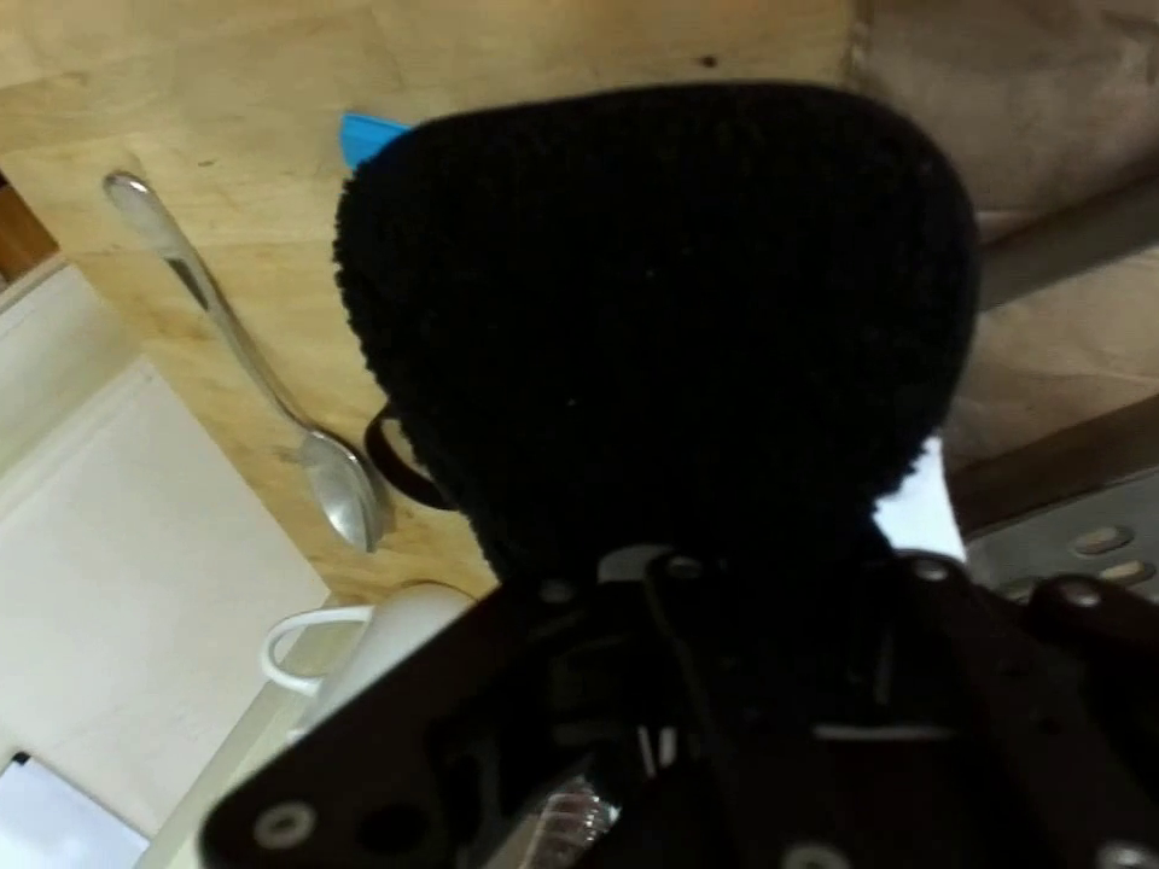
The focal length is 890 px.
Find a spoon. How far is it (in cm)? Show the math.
Pixel: (234, 339)
Opposite edges: (128, 172), (378, 540)
Size in pixels = √((378 - 128)² + (540 - 172)²) = 445 px
Real size ≈ 19.1 cm
Depth = focal length · real size / size in pixels = 890 · 19.1 / 445 = 38.2 cm
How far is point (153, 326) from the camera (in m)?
0.41
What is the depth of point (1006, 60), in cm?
18.7
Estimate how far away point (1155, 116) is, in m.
0.18
